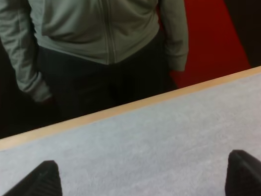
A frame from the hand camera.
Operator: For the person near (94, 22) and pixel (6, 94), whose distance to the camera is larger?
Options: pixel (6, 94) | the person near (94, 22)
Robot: pixel (6, 94)
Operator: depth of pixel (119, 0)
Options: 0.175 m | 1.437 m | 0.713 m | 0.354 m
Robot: 0.713 m
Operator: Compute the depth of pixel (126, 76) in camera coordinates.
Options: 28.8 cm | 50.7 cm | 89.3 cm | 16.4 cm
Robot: 89.3 cm
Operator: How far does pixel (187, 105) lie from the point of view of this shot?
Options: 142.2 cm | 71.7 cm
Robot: 71.7 cm
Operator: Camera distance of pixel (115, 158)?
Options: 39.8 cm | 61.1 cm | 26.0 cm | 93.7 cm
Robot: 61.1 cm
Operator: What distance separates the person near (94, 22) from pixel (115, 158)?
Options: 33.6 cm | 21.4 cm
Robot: 33.6 cm
